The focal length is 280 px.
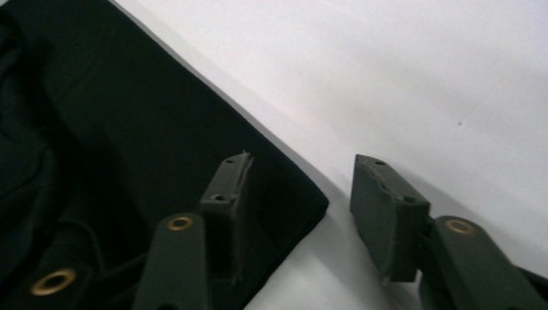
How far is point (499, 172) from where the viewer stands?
0.10m

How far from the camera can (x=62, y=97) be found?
0.19 m

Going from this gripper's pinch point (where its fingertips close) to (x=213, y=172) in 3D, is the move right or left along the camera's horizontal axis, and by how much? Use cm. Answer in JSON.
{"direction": "left", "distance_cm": 3.7}

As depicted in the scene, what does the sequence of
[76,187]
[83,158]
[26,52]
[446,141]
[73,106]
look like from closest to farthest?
[446,141] → [76,187] → [83,158] → [73,106] → [26,52]

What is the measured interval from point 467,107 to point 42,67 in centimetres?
27.7

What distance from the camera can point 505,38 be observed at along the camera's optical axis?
11.9cm

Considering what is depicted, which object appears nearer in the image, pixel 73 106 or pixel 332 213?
pixel 332 213

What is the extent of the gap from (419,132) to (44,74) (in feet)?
0.83

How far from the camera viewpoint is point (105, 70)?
18.6cm

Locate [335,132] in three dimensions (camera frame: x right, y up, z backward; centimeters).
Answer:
(2.8, 1.0, -12.8)

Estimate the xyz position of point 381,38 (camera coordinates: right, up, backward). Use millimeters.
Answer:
(53, 57, -137)

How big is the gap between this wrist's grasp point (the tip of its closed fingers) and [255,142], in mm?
26

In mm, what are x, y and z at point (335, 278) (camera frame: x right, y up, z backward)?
(24, -47, -108)

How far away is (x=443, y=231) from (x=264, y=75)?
0.12 m

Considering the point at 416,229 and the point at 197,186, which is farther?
the point at 197,186

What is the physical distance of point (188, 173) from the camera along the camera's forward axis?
137 mm

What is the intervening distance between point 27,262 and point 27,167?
4.7 centimetres

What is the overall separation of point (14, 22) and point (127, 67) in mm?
168

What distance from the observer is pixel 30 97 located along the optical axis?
18.6 centimetres

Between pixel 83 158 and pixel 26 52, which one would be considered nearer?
pixel 83 158

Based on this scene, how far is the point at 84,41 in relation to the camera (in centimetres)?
20.6

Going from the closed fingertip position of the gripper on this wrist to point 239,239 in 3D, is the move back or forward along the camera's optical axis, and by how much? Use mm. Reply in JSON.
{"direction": "back", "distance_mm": 36}

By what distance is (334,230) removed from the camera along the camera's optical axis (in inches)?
4.48

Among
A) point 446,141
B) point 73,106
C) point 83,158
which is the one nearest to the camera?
point 446,141

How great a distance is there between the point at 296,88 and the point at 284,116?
0.02m

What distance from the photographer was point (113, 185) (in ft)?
0.49

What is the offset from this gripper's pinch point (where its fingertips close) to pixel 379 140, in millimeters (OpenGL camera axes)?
(37, 13, -8)
